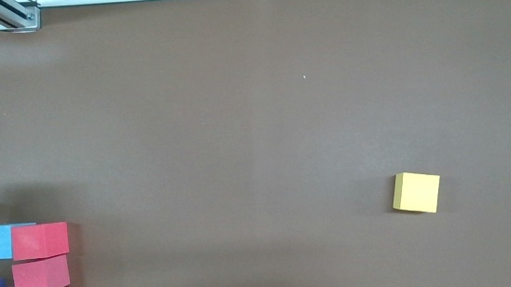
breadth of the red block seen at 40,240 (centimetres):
6
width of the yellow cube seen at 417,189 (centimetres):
7
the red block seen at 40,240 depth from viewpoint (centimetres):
63
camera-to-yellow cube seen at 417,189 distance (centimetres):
60
